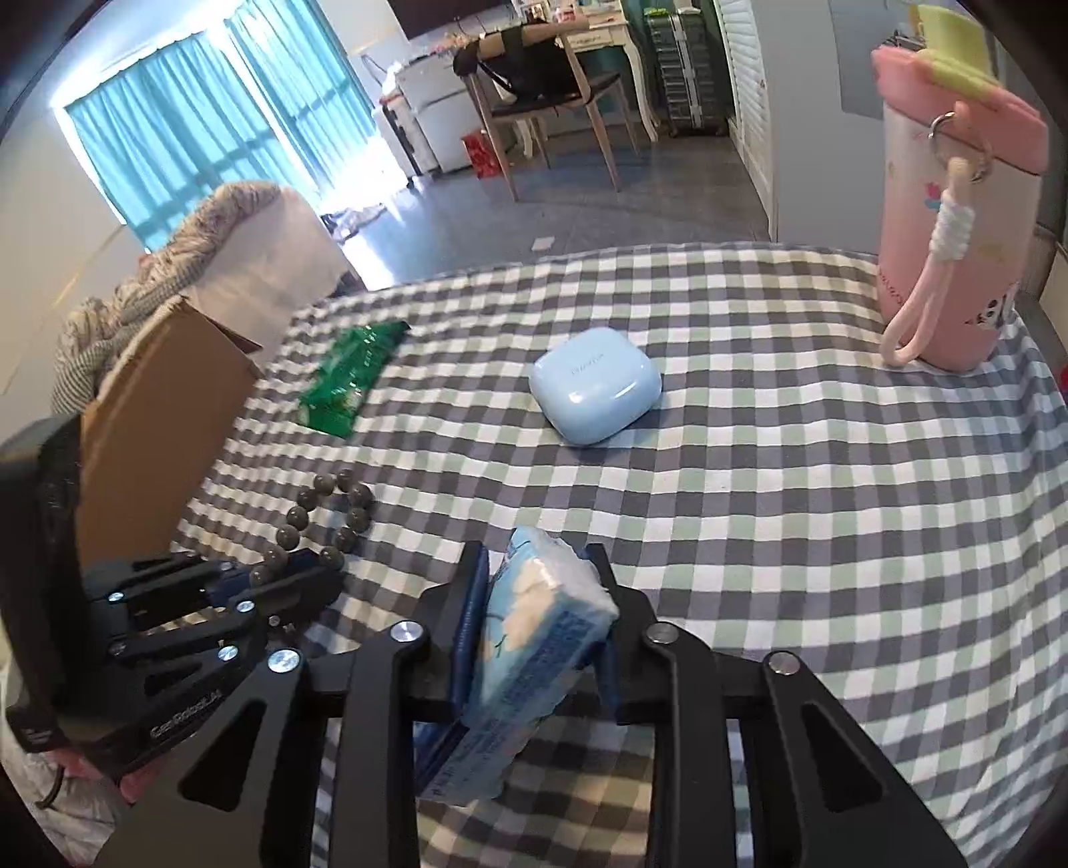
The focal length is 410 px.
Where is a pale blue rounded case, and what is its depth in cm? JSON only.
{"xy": [595, 384], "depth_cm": 15.9}
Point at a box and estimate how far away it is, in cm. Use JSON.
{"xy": [187, 390], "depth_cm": 23.5}
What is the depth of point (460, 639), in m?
0.077
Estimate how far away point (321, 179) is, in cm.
263.2
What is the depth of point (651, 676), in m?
0.066
